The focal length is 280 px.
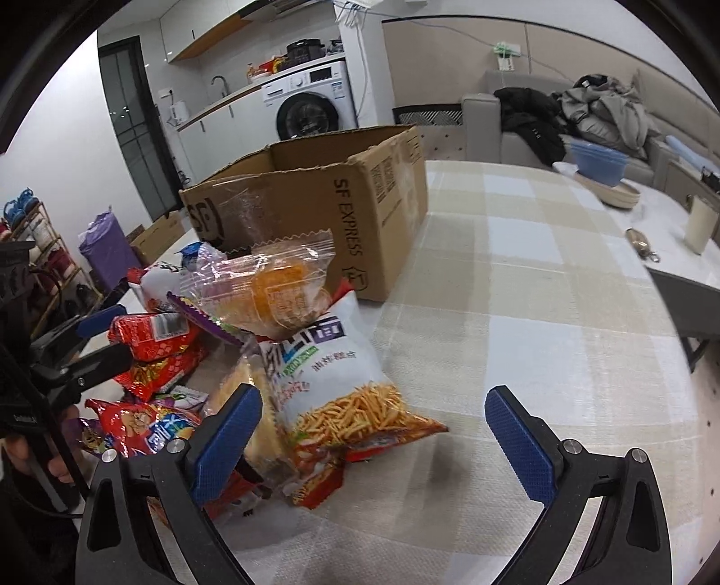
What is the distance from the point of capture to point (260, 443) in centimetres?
11.7

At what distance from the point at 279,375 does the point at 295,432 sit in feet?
0.105

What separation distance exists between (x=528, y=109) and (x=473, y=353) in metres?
1.698

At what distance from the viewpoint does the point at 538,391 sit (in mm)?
149

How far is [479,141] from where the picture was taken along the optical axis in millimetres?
1271

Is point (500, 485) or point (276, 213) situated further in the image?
point (276, 213)

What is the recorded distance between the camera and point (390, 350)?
0.190 m

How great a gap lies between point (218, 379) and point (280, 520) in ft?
0.406

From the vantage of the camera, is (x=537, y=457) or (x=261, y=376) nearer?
(x=537, y=457)

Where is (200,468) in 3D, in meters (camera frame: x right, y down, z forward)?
(-0.047, 0.043, 0.056)

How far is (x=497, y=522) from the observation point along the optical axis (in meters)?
0.102

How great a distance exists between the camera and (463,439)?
0.458ft

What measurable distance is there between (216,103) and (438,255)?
279.5 cm

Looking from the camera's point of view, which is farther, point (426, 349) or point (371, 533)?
point (426, 349)

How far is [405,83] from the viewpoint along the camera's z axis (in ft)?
5.631

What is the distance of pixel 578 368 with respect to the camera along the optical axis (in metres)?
0.152

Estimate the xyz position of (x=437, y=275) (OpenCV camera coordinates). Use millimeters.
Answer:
(57, -31, 238)
